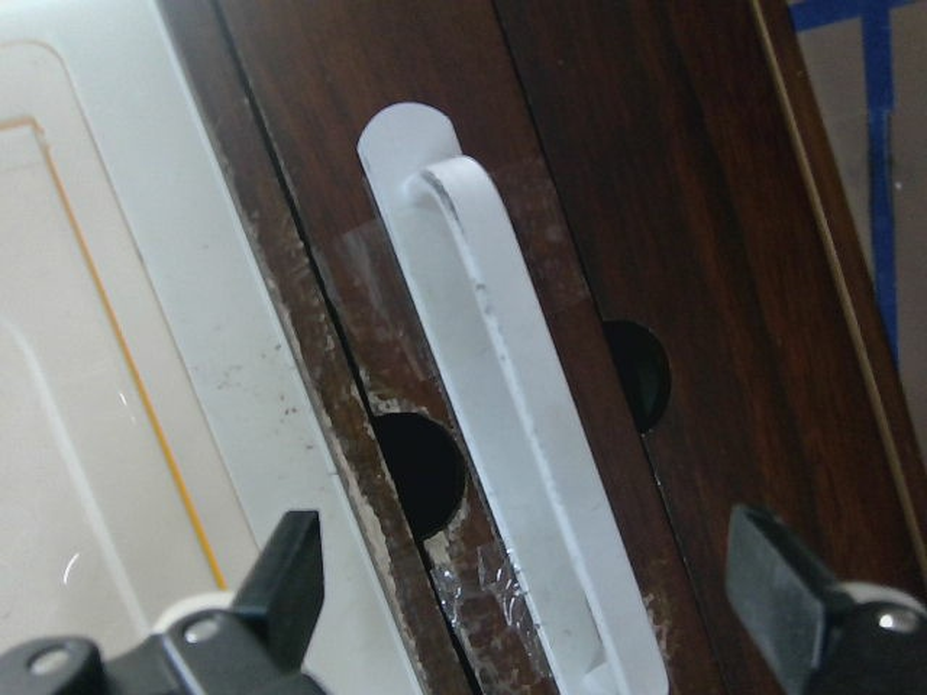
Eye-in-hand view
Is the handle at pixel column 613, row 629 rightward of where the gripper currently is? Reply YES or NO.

YES

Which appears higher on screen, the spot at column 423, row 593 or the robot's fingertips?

the robot's fingertips

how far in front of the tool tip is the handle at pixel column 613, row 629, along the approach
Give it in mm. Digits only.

8

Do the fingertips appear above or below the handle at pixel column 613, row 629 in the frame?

above

